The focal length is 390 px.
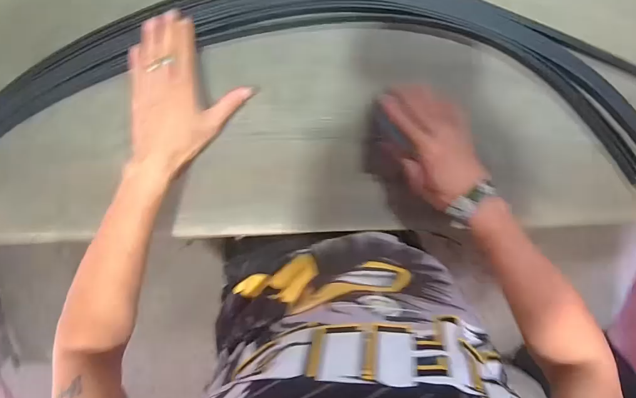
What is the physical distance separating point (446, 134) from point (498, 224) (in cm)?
12.2

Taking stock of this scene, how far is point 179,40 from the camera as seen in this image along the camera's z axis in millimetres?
391

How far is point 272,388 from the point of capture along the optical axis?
0.684 feet

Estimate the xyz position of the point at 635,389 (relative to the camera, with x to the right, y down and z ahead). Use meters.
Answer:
(1.329, 0.794, 1.044)

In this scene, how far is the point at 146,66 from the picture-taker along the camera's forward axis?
38.9 cm

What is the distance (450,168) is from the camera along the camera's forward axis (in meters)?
0.402

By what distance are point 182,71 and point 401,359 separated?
0.357 meters

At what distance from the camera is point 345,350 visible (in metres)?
0.236

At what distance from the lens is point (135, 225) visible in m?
0.362

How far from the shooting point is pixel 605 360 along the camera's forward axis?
283mm

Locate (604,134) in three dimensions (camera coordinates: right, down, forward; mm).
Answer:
(453, -108, 480)

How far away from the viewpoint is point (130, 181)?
0.370 metres

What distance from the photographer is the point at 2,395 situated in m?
1.334

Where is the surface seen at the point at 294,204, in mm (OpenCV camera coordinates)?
(-31, 7, 505)
